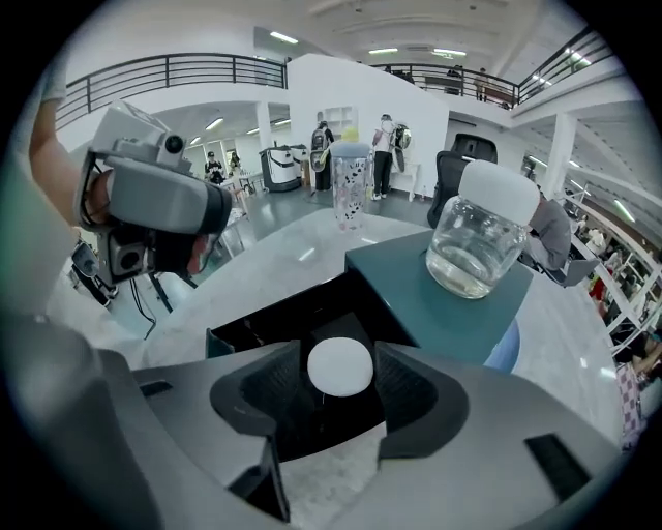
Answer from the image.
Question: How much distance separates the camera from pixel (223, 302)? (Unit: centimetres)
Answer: 25.4 centimetres, roughly.

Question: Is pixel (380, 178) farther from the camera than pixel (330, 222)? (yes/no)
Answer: Yes.

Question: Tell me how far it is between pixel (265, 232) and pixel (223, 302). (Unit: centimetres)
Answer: That's roughly 200.7 centimetres.

